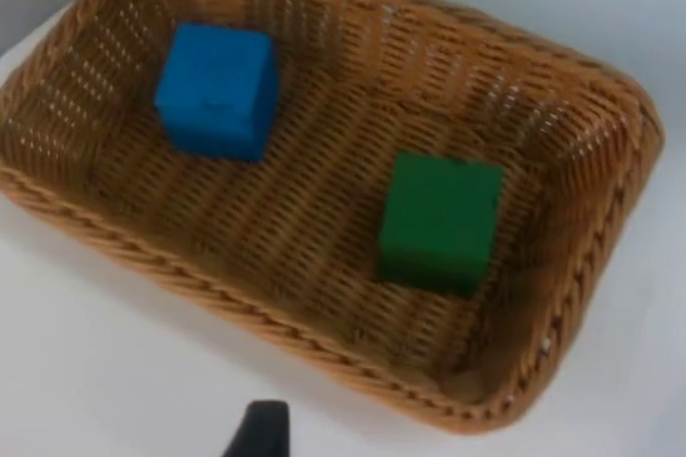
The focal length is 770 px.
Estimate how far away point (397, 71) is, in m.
0.423
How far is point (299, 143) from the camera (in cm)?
43.1
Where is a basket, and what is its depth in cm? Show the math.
Position in the image: (49, 167)
Edges: (50, 31), (598, 281)
Apparent size = √((598 - 50)² + (281 - 31)²) = 602 px
True size ≈ 29.4 cm
Depth = focal length × true size / apparent size = 770 × 29.4 / 602 = 37.6 cm
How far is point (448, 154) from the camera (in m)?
0.420
